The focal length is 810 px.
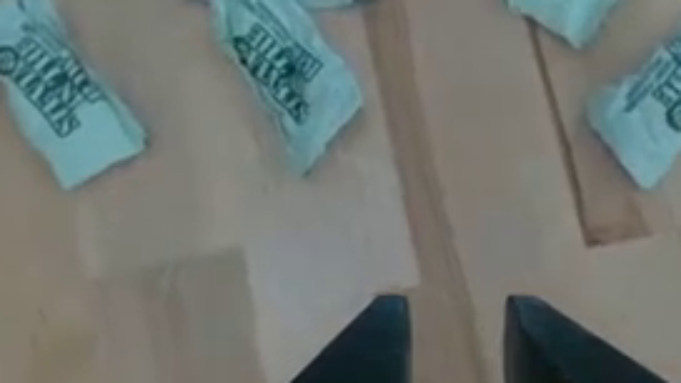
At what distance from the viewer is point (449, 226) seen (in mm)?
212

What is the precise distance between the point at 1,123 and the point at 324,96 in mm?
90

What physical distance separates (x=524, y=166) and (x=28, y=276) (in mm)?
134

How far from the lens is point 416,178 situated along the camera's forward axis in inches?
8.47

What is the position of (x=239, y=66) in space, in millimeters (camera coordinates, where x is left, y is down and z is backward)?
(27, -34, -225)

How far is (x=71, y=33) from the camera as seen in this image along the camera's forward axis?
235mm

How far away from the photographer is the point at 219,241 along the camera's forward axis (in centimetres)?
21.7

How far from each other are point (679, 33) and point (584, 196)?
50mm

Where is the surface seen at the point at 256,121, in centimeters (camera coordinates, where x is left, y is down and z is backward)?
(2.2, -1.9, -22.3)

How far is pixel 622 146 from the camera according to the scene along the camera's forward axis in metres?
0.206

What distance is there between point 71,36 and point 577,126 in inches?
5.59

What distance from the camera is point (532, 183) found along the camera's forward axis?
212 mm

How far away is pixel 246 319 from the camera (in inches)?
8.35

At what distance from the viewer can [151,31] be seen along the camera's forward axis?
0.232 metres

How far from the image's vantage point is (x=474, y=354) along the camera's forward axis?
0.669ft

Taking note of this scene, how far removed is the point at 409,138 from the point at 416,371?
6.1 centimetres

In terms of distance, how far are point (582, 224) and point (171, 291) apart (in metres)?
0.108

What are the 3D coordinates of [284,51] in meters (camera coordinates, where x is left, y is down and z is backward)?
(0.015, -0.038, -0.222)
